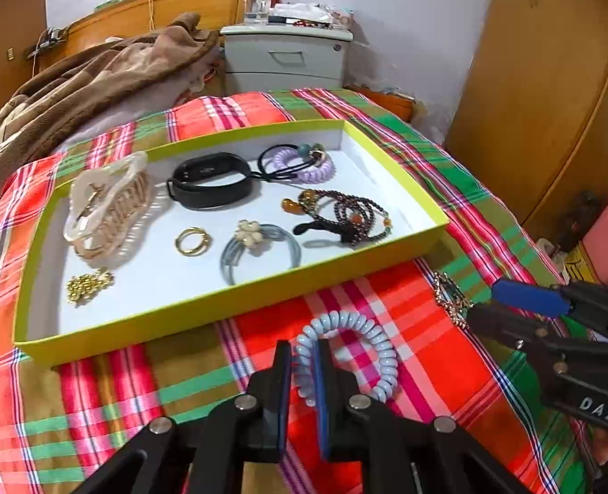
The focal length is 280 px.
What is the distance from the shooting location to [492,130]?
838 mm

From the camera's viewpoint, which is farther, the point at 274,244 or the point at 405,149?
the point at 405,149

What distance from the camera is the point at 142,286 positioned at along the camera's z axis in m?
0.147

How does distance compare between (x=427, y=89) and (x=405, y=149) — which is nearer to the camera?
(x=405, y=149)

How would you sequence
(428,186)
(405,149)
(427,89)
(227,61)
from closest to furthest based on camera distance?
(428,186), (405,149), (227,61), (427,89)

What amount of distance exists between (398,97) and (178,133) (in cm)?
104.5

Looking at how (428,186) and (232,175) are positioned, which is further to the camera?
(428,186)

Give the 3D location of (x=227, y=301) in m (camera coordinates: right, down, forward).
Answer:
(-0.036, 0.025, 0.126)

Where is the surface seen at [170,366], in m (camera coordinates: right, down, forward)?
(-0.070, 0.061, 0.123)

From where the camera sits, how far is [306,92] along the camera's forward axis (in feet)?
1.264

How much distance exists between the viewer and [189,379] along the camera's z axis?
120 millimetres

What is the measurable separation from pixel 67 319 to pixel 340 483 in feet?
0.600

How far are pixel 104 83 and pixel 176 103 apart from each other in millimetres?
220

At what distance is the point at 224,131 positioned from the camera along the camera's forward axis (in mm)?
214

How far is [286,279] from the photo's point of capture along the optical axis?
13.3 cm

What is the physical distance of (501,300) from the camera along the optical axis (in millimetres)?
155

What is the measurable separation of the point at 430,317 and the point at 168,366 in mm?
156

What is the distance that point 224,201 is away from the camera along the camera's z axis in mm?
193

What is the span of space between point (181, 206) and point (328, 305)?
0.130 metres

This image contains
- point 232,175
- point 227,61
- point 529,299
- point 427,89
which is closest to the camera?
point 529,299

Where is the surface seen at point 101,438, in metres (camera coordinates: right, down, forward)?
(-0.107, 0.096, 0.088)

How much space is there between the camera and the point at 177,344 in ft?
0.428
